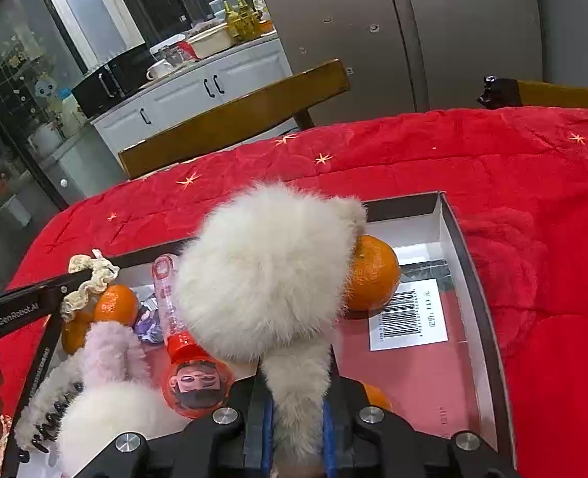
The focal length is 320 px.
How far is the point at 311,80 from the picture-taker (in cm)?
57.0

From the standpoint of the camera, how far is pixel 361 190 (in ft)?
0.84

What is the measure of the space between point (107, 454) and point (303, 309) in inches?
2.51

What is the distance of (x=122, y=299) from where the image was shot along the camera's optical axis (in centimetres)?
19.8

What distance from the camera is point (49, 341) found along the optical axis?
206 millimetres

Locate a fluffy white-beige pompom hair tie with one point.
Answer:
(263, 279)

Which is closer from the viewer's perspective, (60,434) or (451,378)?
(60,434)

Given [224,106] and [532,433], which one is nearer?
[532,433]

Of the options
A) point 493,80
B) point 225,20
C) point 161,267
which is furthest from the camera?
point 225,20

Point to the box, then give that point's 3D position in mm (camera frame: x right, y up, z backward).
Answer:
(464, 253), at (84, -5, -140)

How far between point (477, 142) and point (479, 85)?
34.54 inches

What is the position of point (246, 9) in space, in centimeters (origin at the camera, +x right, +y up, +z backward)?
(-22.5, 112.5, -123.5)

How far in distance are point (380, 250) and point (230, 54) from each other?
1.52 metres

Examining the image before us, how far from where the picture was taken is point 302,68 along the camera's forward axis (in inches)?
38.40

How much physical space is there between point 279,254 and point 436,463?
0.223ft

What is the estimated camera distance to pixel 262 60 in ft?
4.37

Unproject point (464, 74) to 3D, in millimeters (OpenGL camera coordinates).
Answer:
(560, 566, -847)

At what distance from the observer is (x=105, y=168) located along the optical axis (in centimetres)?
192.4

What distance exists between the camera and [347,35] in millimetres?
861
